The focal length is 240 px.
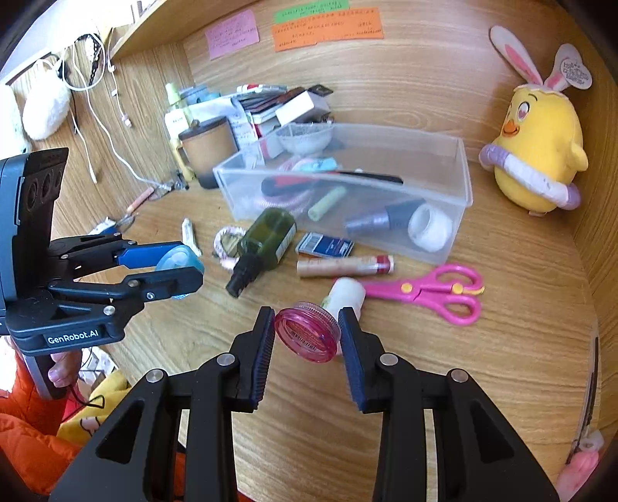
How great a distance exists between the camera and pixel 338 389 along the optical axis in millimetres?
139

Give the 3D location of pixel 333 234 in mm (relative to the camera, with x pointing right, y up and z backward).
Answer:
(29, 22, -237)

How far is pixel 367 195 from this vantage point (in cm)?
18.1

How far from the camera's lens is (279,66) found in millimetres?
361

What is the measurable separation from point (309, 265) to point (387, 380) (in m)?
0.143

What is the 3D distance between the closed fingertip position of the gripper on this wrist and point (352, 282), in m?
0.053

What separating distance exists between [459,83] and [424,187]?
0.204m

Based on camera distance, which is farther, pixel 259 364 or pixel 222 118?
pixel 222 118

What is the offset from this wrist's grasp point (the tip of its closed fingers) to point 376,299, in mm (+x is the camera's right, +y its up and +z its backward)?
(56, 2, -54)

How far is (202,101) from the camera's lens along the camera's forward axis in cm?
43.6

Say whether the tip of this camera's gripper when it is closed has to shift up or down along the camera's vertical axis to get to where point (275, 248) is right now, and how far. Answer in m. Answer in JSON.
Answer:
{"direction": "up", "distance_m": 0.044}

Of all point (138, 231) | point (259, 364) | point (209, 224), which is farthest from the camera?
point (138, 231)

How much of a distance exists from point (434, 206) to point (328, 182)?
0.087 metres

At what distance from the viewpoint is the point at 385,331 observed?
0.163 metres

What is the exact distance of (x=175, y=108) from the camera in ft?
1.100

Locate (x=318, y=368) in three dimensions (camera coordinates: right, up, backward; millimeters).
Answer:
(10, -77, -152)

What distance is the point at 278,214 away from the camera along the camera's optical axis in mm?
225

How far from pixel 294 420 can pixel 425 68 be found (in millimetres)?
469

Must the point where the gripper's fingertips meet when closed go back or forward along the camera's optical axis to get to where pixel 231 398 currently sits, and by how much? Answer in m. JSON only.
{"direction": "back", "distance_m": 0.068}

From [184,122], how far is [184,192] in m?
0.139

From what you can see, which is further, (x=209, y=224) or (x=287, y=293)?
(x=209, y=224)

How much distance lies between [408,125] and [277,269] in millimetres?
339

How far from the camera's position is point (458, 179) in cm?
19.8

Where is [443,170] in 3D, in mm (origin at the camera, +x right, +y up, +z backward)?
(183, 113, -262)

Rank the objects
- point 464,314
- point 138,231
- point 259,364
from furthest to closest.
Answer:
1. point 138,231
2. point 464,314
3. point 259,364

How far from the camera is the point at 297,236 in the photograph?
0.256m

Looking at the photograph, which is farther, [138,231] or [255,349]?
[138,231]
